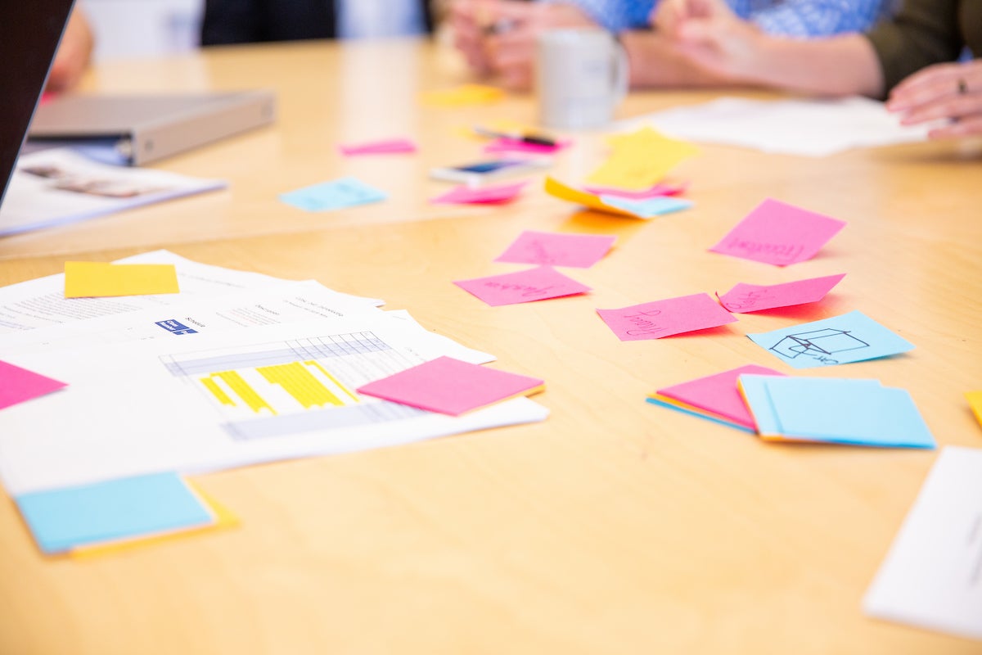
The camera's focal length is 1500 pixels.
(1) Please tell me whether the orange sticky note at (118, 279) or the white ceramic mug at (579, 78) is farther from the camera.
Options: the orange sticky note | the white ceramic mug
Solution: the white ceramic mug
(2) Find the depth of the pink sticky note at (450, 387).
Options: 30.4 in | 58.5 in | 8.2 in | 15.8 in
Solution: 30.4 in
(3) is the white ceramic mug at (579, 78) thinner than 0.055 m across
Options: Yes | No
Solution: No
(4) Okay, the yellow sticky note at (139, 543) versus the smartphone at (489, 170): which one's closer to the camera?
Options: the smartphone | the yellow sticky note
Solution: the yellow sticky note
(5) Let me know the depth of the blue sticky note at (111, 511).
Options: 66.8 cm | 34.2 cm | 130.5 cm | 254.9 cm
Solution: 66.8 cm
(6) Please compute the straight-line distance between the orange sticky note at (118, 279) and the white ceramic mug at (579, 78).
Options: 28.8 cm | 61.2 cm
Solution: 61.2 cm
